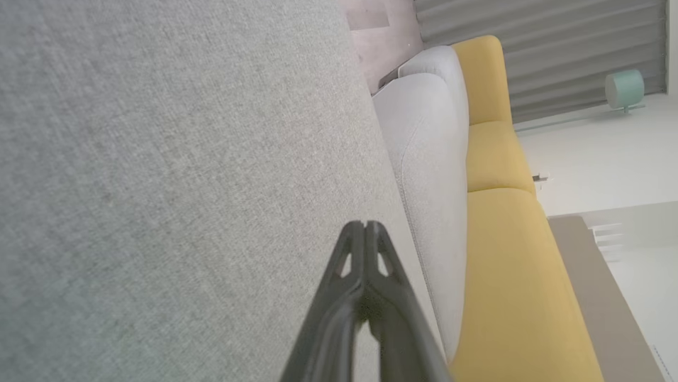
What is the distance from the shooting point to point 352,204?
0.937ft

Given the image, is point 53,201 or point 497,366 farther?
point 497,366

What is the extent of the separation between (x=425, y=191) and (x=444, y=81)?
957 mm

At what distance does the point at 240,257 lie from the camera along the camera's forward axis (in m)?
0.168

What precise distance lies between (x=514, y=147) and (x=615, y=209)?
2.088 feet

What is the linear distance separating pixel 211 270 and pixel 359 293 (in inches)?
3.99

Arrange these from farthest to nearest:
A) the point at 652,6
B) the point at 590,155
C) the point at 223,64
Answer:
the point at 652,6 > the point at 590,155 > the point at 223,64

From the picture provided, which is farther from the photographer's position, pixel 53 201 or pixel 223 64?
pixel 223 64

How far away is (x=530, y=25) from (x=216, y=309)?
12.297 ft

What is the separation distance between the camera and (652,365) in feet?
3.108

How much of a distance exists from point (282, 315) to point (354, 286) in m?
0.126

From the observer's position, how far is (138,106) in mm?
137

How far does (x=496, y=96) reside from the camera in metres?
2.565

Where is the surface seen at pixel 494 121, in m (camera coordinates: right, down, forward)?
(1.203, -0.536, 2.614)

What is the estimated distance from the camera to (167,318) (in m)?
0.133

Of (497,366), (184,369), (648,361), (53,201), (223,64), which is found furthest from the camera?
(648,361)

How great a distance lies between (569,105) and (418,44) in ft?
5.272

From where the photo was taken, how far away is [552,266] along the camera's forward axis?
1.078 metres

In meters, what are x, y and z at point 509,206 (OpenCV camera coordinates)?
(0.740, 0.066, 1.452)

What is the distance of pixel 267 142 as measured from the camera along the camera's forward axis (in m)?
0.201

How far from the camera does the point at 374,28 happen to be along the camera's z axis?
182.3cm

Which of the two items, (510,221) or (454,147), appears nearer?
(454,147)

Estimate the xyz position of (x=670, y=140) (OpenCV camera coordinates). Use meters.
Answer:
(2.237, -0.349, 2.141)
